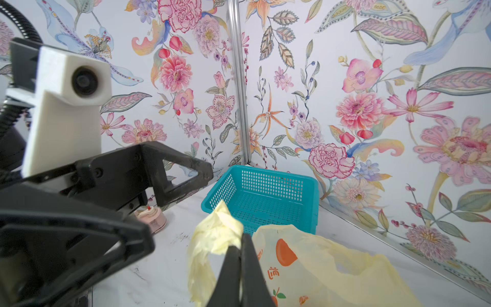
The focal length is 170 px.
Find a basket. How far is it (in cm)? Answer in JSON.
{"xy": [266, 197], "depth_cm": 71.7}
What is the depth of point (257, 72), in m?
0.763
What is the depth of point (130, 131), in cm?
62.9
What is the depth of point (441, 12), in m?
0.339
